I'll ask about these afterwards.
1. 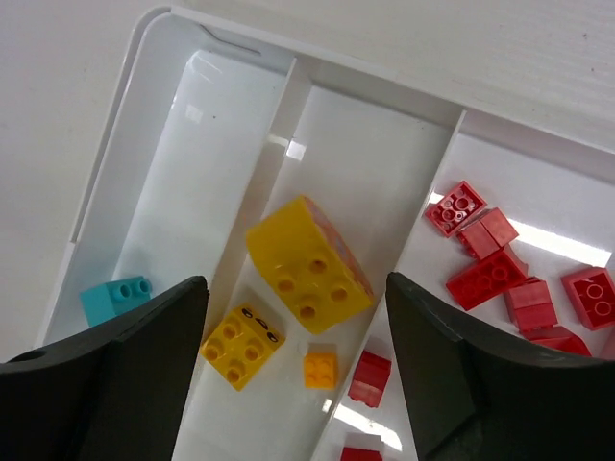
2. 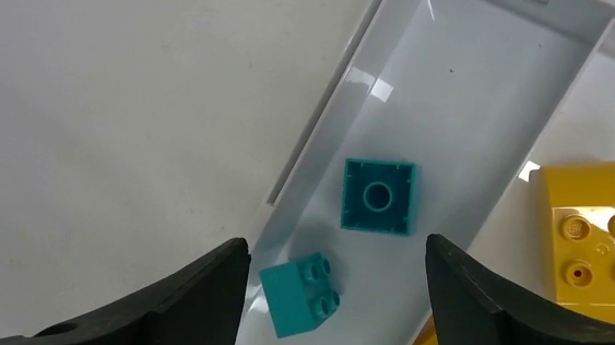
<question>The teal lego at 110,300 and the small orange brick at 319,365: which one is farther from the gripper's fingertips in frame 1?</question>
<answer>The teal lego.</answer>
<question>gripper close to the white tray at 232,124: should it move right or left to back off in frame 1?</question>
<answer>Right.</answer>
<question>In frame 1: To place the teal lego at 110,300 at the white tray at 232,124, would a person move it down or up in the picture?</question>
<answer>Up.</answer>
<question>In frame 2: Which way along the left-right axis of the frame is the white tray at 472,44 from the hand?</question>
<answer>Right.</answer>
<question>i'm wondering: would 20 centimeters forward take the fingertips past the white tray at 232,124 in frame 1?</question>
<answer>Yes.</answer>
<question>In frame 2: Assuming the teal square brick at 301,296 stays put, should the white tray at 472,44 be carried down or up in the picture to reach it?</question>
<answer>Down.</answer>
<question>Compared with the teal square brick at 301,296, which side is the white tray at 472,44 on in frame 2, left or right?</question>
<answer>Right.</answer>
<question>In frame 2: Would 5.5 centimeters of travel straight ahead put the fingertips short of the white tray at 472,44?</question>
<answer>Yes.</answer>
